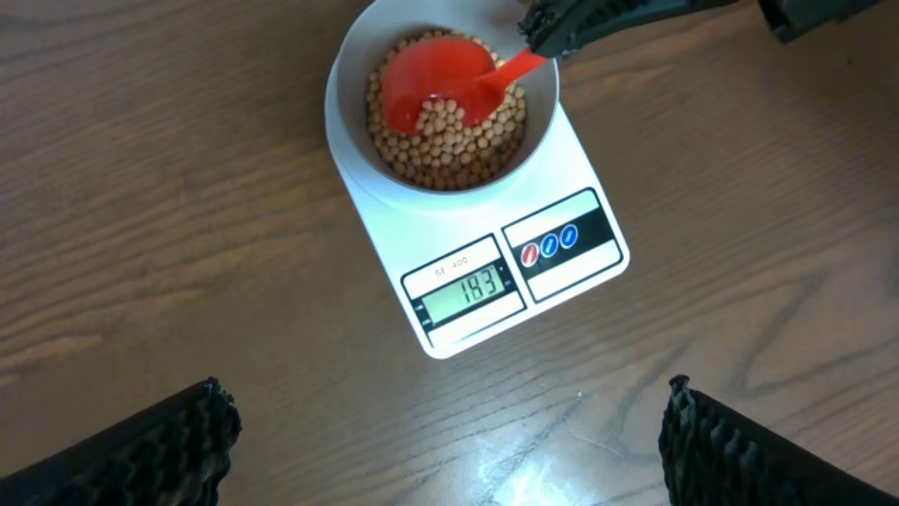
Operator: The white scale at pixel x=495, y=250, left of the hand or right of it?
Robot: right
Operator: How far to the side of the end effector does the scoop lie?
Robot: left by 0.4 centimeters
Operator: Looking at this wrist-camera photo, should the end effector go up or down to be pointed right at the scoop?
Robot: up
Operator: From the fingertips, how far forward (along the gripper axis) is the white scale?
Robot: 19.7 centimeters
